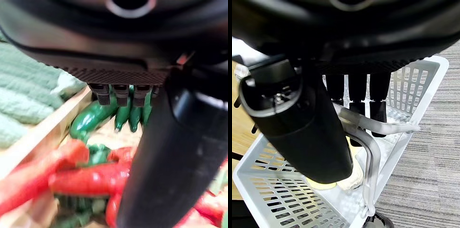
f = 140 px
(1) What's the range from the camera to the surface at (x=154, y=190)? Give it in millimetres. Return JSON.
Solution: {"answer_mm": 57}
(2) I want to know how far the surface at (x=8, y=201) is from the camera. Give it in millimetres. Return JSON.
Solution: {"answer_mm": 107}
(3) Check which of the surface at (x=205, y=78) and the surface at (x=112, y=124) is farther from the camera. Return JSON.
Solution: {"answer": "surface at (x=112, y=124)"}
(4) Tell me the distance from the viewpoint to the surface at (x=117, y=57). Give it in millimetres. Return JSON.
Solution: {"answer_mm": 54}
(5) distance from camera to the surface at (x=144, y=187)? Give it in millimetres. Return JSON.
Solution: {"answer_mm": 60}
